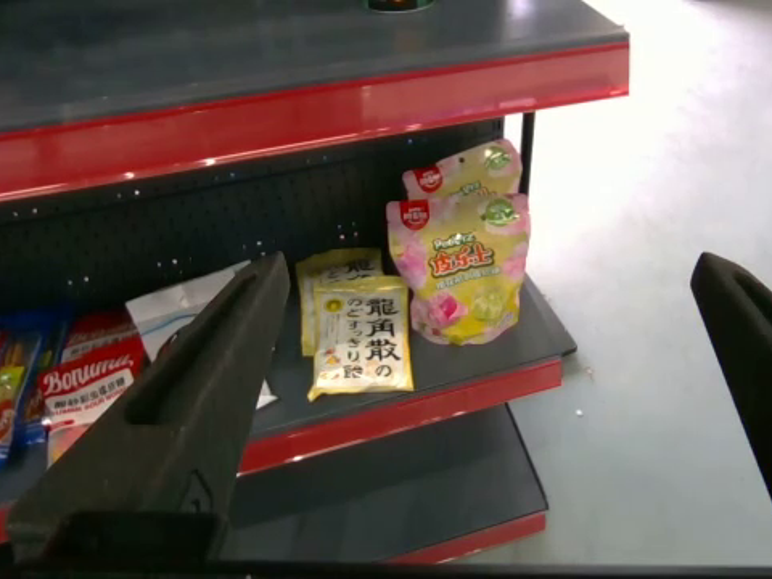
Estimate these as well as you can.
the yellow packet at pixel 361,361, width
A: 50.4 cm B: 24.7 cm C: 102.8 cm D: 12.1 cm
D
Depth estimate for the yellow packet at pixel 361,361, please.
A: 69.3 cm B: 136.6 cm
A
